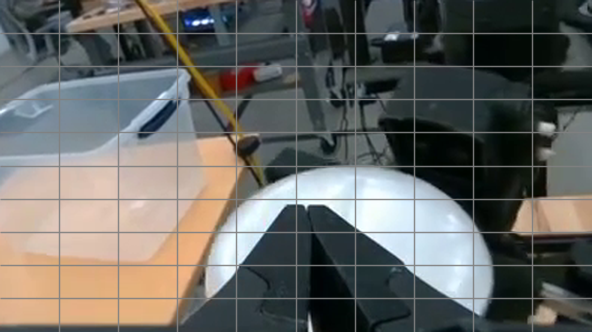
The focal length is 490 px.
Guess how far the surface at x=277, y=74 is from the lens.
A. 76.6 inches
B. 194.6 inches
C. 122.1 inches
C
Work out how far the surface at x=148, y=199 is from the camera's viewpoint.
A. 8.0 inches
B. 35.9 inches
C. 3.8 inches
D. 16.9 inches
B
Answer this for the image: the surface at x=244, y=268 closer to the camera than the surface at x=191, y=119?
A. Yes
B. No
A
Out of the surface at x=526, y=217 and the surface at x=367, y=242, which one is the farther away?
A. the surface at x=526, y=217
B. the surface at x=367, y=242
A
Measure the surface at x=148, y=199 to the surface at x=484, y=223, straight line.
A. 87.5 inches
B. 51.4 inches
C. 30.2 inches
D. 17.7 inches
C
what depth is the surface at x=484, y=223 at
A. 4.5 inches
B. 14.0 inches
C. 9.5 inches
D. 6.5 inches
C
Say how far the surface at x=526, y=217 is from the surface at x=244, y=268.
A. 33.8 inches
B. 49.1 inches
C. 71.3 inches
A
